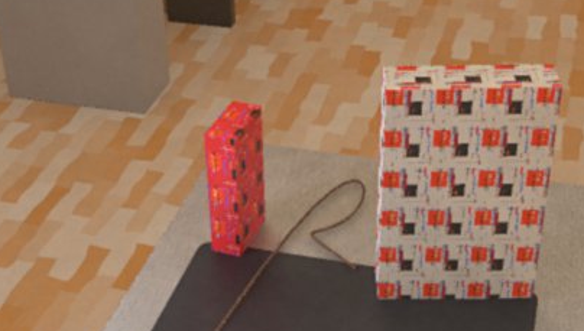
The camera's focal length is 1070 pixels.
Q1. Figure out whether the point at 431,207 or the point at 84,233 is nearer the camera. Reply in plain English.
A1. Of the point at 84,233 and the point at 431,207, the camera is closer to the point at 431,207.

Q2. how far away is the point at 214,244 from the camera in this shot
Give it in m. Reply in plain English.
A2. From the lens, the point at 214,244 is about 1.43 m away.

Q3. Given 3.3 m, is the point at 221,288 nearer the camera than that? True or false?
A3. True

